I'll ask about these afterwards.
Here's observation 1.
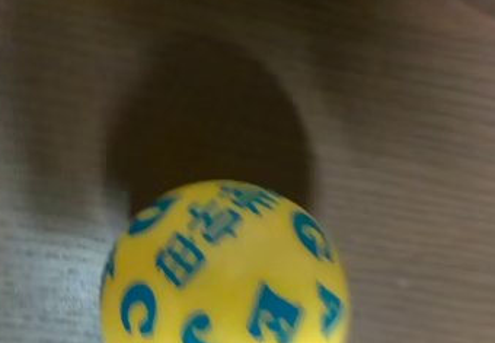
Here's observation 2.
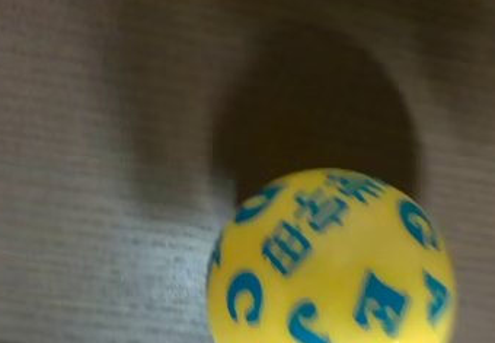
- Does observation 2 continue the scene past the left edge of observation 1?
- yes
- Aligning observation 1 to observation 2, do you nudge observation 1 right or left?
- right
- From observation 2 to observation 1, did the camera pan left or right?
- right
